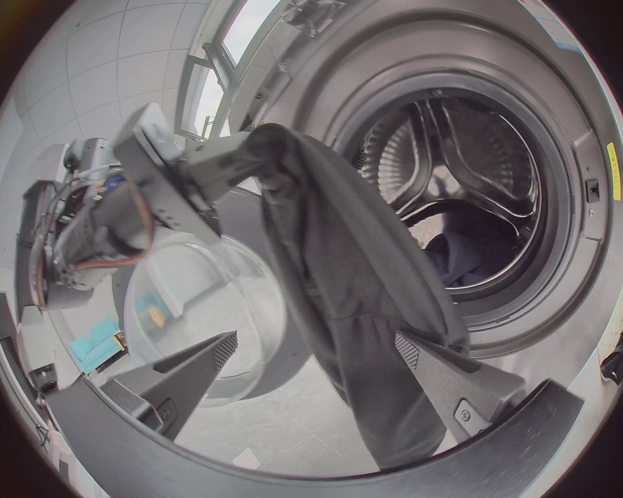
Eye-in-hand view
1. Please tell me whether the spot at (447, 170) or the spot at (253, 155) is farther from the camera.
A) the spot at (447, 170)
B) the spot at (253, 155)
A
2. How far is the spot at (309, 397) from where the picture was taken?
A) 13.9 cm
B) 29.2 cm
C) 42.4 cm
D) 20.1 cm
C
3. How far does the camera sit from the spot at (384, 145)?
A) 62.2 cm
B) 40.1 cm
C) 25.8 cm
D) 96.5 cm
B
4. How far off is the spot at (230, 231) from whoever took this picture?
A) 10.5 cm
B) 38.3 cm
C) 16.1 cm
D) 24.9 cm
D
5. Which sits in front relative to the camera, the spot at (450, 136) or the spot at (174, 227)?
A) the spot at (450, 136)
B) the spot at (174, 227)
B
